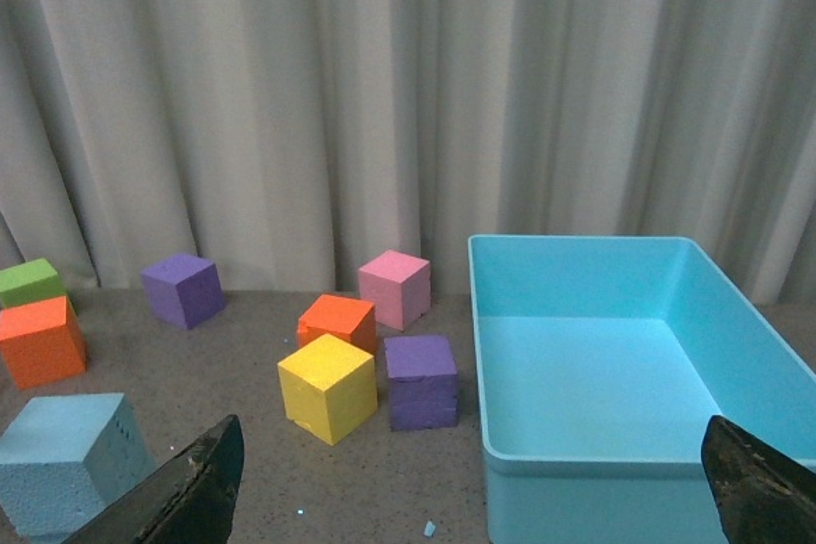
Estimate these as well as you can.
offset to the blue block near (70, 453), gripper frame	Left: 8.0 inches, down: 6.3 inches, forward: 6.0 inches.
